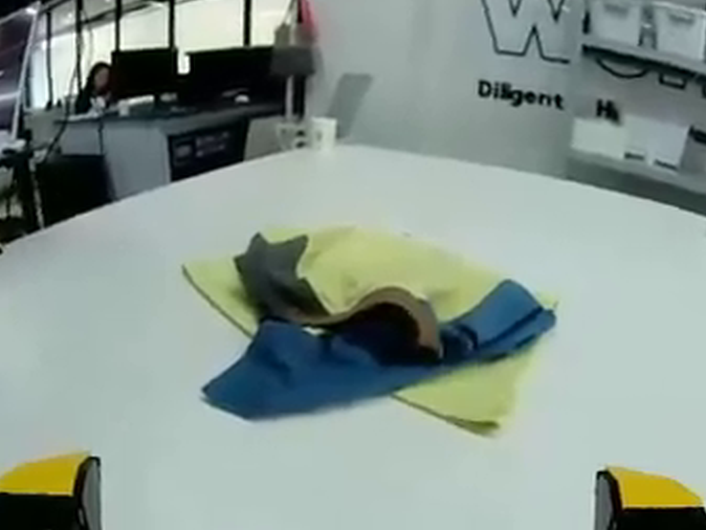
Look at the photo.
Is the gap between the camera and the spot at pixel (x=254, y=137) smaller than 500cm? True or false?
True
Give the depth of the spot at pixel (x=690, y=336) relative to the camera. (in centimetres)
35.9cm
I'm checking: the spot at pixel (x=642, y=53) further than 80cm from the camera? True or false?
True
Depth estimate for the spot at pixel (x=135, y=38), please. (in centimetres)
407.6cm
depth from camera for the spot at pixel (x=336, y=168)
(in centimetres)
92.0cm
